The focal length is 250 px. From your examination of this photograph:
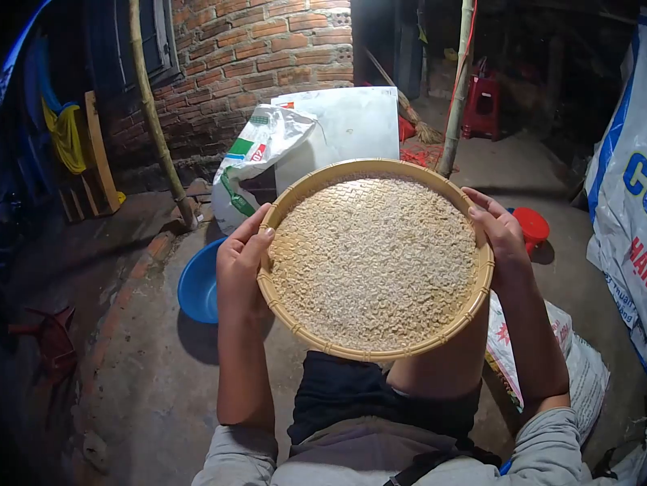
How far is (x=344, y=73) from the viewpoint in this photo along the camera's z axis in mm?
985

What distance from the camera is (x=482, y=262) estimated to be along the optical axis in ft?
0.778

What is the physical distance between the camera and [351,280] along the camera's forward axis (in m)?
0.253

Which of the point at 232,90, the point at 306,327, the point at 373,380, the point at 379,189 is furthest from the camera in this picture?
the point at 232,90

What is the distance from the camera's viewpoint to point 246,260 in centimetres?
24.9

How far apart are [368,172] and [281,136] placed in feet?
2.401

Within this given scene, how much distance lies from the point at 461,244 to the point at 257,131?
1068 mm

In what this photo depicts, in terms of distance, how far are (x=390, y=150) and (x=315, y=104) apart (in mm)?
424

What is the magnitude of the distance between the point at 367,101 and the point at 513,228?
1037 millimetres

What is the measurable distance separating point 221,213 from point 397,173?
0.933m

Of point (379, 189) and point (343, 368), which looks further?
point (343, 368)

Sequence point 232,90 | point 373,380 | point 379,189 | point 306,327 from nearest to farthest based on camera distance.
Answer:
point 306,327, point 379,189, point 373,380, point 232,90

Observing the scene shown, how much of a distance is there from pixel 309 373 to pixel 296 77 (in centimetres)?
123.6

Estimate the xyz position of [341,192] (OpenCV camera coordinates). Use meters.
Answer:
(0.023, -0.068, 0.333)

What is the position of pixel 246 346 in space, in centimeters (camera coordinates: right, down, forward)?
(-8.7, 11.5, 25.2)

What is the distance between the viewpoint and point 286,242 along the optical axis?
29.8 centimetres

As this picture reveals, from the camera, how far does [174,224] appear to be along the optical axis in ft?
3.975

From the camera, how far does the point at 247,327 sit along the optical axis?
252 millimetres

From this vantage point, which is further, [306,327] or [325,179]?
[325,179]

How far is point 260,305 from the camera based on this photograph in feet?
0.883

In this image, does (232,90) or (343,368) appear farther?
(232,90)

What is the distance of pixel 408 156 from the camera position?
4.760ft

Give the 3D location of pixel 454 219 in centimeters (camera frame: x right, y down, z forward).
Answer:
(16.3, -3.0, 28.0)
